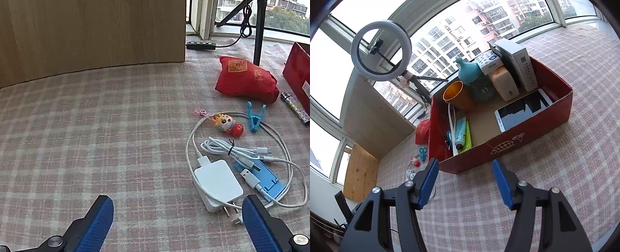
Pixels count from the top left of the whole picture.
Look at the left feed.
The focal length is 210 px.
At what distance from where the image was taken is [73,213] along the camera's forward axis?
243 mm

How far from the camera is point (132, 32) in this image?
39.7 cm

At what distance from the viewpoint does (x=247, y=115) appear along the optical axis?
1.068ft

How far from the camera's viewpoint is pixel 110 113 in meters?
0.352

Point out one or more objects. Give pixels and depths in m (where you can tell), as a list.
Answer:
- red bag (247, 78): 0.340 m
- patterned tube (298, 108): 0.330 m
- long white cable (291, 166)
- blue clip (254, 118): 0.312 m
- blue phone stand (267, 180): 0.251 m
- white charger (218, 180): 0.239 m

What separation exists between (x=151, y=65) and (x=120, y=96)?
112 millimetres

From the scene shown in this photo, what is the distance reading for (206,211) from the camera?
237 mm

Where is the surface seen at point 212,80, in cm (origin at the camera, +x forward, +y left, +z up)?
(39.7, -11.2, 9.0)

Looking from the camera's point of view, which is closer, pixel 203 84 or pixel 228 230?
pixel 228 230

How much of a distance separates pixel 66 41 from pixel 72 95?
0.399 feet

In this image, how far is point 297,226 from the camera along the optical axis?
0.676 ft

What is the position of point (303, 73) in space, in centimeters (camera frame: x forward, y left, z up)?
(33.1, -28.8, 10.9)

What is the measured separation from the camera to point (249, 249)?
0.199 metres

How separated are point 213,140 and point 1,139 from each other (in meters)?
0.383

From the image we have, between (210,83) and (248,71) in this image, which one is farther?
(210,83)

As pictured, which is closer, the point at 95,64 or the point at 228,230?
the point at 228,230

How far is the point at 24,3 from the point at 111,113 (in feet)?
1.060

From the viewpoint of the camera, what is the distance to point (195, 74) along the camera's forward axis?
0.412 meters
